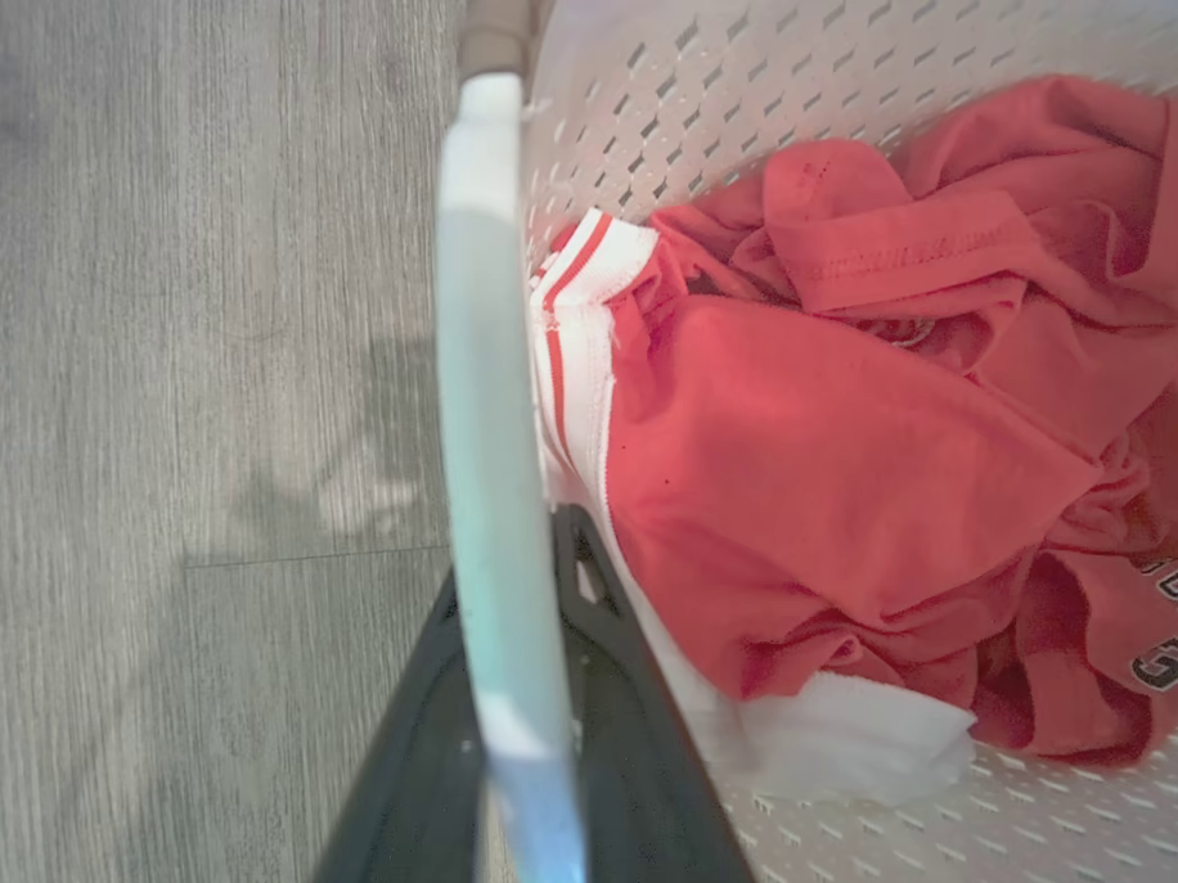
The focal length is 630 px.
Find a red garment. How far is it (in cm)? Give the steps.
Location: (940, 518)
Edges: (889, 682), (1000, 92)
Apparent size = sqrt((1000 - 889)**2 + (682 - 92)**2) = 600 px
Actual size ~ 18.3 cm
Distance = focal length * actual size / apparent size = 630 * 18.3 / 600 = 19.2 cm
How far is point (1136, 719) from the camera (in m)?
0.177
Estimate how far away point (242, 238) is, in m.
0.225
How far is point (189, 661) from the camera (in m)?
0.215
